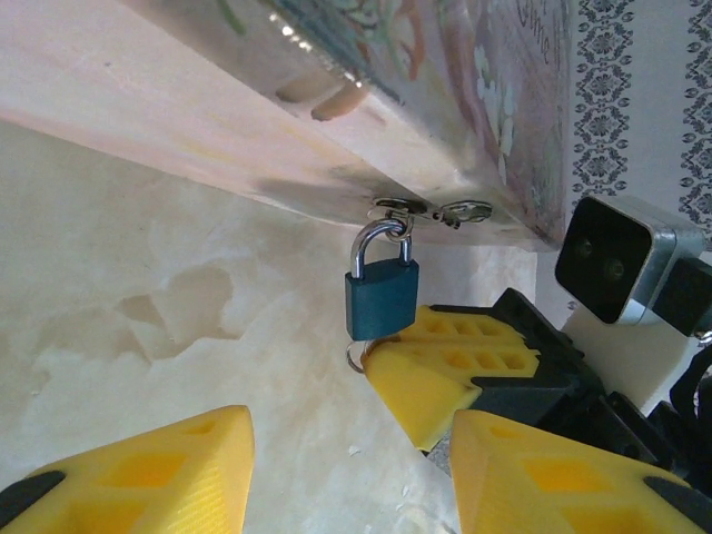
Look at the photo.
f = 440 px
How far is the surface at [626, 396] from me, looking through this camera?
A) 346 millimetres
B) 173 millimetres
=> B)
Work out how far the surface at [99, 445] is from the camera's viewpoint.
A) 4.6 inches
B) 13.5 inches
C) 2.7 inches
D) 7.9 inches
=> A)
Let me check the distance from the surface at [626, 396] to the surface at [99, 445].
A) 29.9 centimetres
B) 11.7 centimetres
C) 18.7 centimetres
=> C)
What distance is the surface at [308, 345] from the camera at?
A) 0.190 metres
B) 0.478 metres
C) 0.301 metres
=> A)
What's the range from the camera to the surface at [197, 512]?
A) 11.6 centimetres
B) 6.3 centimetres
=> B)
